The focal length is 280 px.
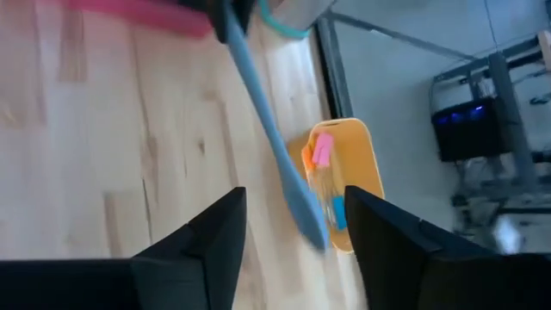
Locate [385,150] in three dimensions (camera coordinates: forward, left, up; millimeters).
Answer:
(2131, -846, 24)

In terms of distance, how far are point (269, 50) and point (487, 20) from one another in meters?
4.809

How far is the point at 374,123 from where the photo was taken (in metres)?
2.116

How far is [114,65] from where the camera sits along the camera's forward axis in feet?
1.157

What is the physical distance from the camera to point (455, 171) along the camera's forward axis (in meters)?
2.695

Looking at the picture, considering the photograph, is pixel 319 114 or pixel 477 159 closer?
pixel 319 114

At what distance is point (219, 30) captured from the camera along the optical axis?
9.16 inches

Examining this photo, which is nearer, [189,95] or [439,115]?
[189,95]

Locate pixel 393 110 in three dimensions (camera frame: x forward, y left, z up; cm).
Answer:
(229.0, -97.3, 35.0)

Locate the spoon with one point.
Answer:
(267, 129)

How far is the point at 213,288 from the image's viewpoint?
6.4cm

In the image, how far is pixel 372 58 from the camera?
2253mm

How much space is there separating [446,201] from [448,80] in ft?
4.176

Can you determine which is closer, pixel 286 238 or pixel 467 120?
pixel 286 238

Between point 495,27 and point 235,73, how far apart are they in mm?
4586

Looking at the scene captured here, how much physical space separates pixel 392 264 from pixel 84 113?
364 mm

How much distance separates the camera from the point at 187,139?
1.279 feet

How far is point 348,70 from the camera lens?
206.0 cm
